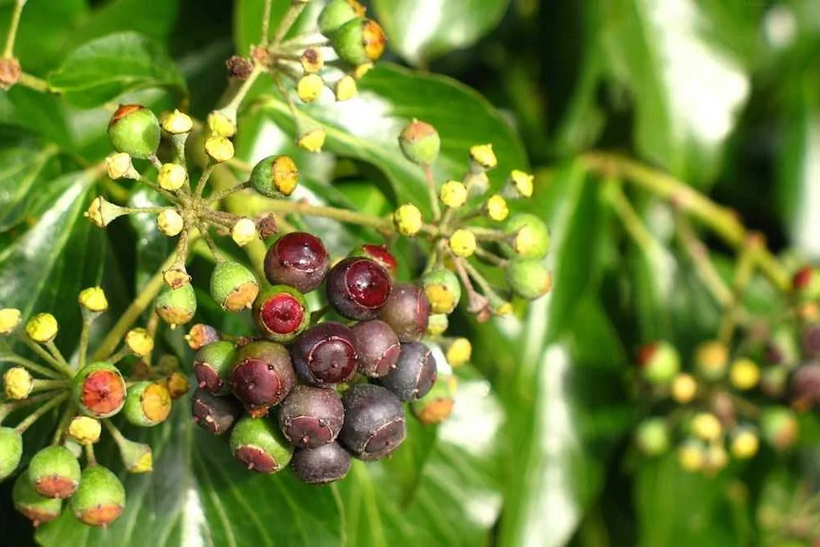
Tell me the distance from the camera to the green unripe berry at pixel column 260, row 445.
Estimated at 6.7in.
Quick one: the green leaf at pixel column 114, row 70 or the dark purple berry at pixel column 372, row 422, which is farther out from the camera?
The green leaf, it's more distant.
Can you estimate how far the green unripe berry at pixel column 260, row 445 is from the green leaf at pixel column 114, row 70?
Estimated: 2.3in.
